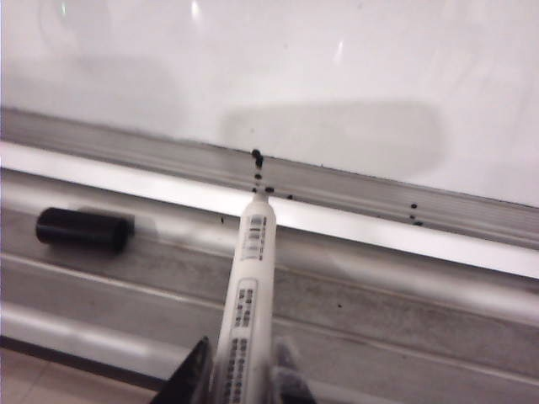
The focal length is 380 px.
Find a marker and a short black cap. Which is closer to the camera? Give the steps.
Marker: at (251, 287), depth ≈ 12.1 cm
Short black cap: at (82, 230), depth ≈ 15.6 cm
Depths: 12.1 < 15.6
Closer to the camera: marker
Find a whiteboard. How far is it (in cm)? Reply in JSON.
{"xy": [337, 68], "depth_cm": 12.4}
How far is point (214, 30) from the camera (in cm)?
12.5
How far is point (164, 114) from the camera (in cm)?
15.1
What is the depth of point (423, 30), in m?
0.112
